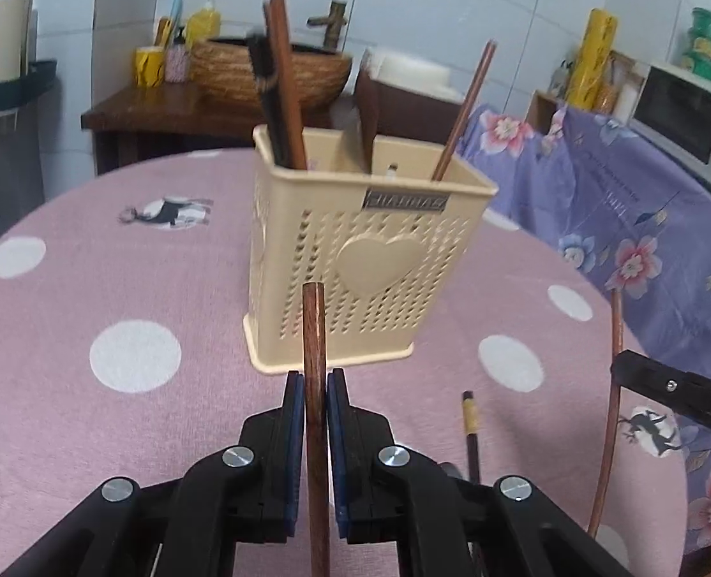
Is the surface at [339, 482] nearer to the camera than the surface at [228, 415], or the other way round?
surface at [339, 482]
Could you work out the distance between the surface at [30, 328] and the surface at [348, 91] (centimetres)? Round it. Number only.
104
Would you say the surface at [30, 328] lies more than 10 centimetres from where the camera is? Reply YES or NO.
YES
Say the depth of the surface at [430, 94]. In centimetres, please. Round it. Number only.
69
how far the surface at [36, 276] from the surface at [339, 482]
In centimetres, please. Round it. Number only.
35
how far is the surface at [340, 269] from the surface at [228, 415] in real life
In centimetres, please. Round it. Number only.
12
